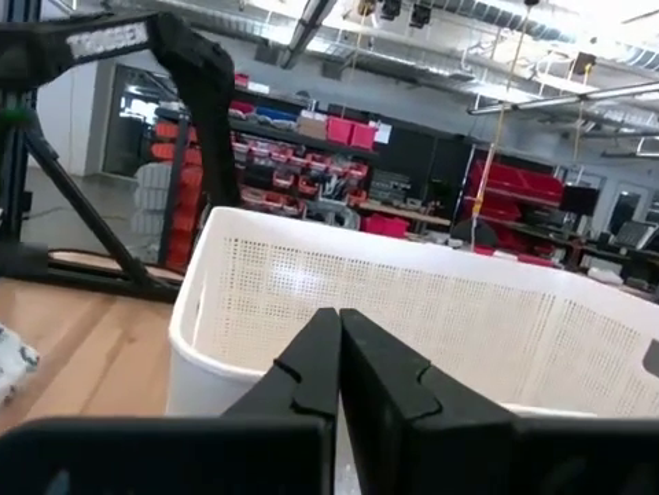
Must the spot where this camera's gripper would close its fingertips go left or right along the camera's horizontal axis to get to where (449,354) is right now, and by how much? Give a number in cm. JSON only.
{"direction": "right", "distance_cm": 11.3}

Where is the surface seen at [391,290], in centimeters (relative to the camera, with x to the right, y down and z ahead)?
(5.7, 4.0, 41.8)

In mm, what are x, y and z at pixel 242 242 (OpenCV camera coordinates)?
(-77, -4, 385)

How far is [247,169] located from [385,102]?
2.760 m

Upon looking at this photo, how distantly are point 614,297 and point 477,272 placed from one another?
11.0 centimetres

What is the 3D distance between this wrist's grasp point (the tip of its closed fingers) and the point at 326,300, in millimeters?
296

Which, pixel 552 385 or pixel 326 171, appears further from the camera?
pixel 326 171

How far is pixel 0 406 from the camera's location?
14.24 inches

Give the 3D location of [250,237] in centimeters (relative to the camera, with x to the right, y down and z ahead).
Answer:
(-7.0, -0.9, 38.6)

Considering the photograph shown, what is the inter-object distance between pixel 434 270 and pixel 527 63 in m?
4.744

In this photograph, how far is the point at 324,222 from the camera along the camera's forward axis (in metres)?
2.294

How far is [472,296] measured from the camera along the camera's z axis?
17.17 inches

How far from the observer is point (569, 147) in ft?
16.377

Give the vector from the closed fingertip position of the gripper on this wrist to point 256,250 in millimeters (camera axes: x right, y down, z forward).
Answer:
(-66, -16, 278)

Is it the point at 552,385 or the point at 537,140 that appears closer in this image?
the point at 552,385

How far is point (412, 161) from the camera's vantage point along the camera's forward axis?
14.048 ft

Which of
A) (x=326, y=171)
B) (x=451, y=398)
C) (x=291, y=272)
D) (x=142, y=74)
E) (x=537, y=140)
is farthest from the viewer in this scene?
(x=537, y=140)

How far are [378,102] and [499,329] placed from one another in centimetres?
437.1

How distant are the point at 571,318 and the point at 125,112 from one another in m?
4.607

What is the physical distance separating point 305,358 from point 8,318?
0.593 meters

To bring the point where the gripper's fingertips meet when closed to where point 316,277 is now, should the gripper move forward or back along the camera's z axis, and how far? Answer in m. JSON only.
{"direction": "forward", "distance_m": 0.291}

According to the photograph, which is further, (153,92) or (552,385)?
(153,92)

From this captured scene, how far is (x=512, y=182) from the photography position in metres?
3.931

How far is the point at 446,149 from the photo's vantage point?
4.357 m

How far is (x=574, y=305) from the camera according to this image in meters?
0.432

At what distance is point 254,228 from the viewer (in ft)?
1.267

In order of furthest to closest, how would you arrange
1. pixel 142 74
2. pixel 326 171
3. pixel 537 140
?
pixel 537 140, pixel 142 74, pixel 326 171
